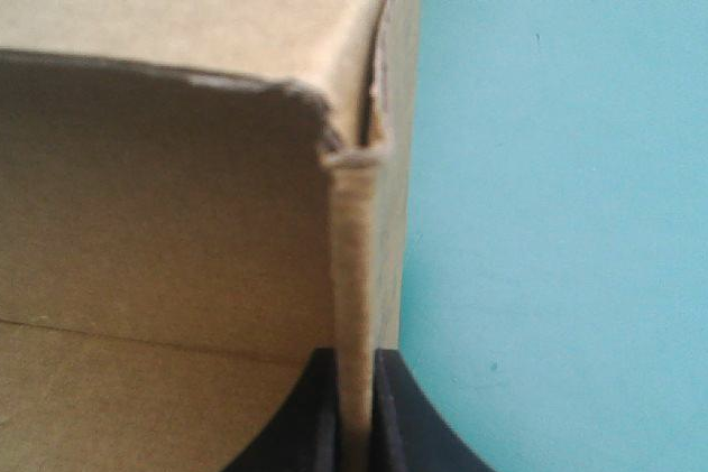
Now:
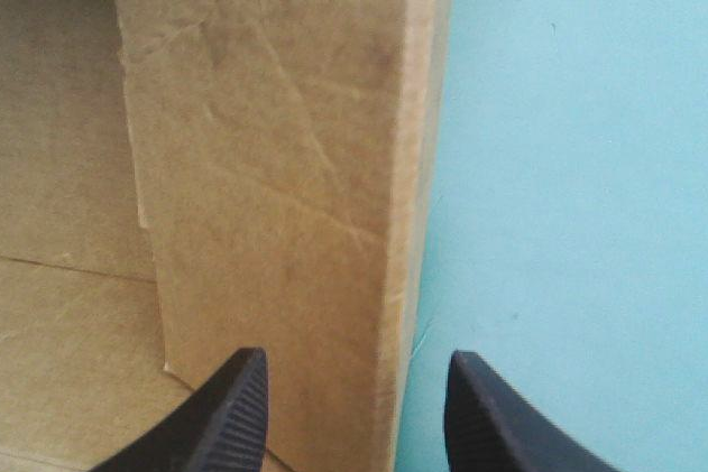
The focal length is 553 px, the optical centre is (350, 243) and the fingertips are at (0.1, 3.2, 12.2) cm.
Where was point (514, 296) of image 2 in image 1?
[494, 343]
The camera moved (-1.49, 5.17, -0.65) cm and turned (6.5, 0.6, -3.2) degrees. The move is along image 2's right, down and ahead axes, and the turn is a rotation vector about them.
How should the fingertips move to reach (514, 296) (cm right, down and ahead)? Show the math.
Match in image 1: (494, 343)
Lens distortion: small
Corrected for the turn = (494, 343) rotated by (-6.5, -0.6, 3.2) degrees = (484, 417)
Shift in y = 417 − 296 = 121 px
Pixels from centre = 417 − 243 = 174 px
Depth = (focal length × move down − pixels from centre × move ahead) ÷ shift = (553 × 5.17 − 174 × (-0.65)) ÷ 121 = (2859.01 − (-113.1)) ÷ 121 = 2972.11 ÷ 121 = 24.6 cm
Right of the camera = (x − centre x) × depth ÷ focal length = (514 − 350) × 24.6 ÷ 553 = 7.3 cm
Down from the camera = (y − centre y) × depth ÷ focal length = (296 − 243) × 24.6 ÷ 553 = 2.4 cm
Offset = (right, down, depth) − fingertips = (7.3, 2.4, 24.6) − (0.1, 3.2, 12.2) = (7.2, -0.8, 12.4) cm
Between the fingers? no
